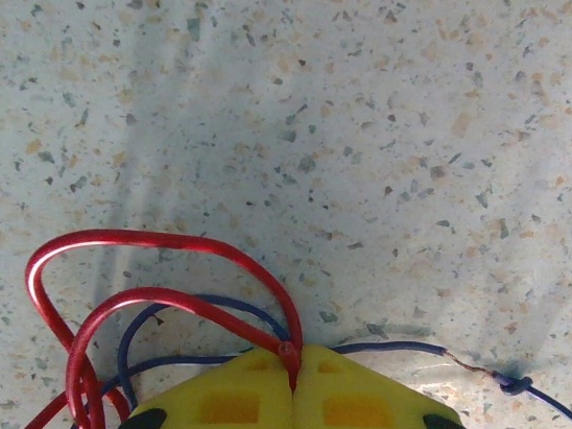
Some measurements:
<question>Tell me how far it is between pixel (60, 158) and the speckled bench near (371, 126).
a. 6.6cm
b. 13.9cm</question>
<answer>a</answer>
<question>Where along the depth axis is pixel (95, 98), counting from the camera?
a. 5.1cm
b. 8.3cm</question>
<answer>b</answer>
<question>What depth would a depth sensor at the camera report for pixel (55, 359)?
a. 5.6cm
b. 9.0cm</question>
<answer>b</answer>
<question>Quick one: depth of pixel (370, 133)?
a. 2.7cm
b. 8.8cm
c. 4.8cm</question>
<answer>b</answer>
<question>camera to the speckled bench near (371, 126) distance pls
a. 4.8cm
b. 29.1cm
c. 8.8cm
d. 16.0cm</question>
<answer>c</answer>
<question>How far away does pixel (75, 172) sit from the point where this was shot?
a. 5.7cm
b. 12.5cm
c. 8.5cm
d. 3.9cm</question>
<answer>c</answer>
<question>Pixel (75, 172) is how far from pixel (55, 359)?
a. 4.2cm
b. 8.8cm</question>
<answer>a</answer>
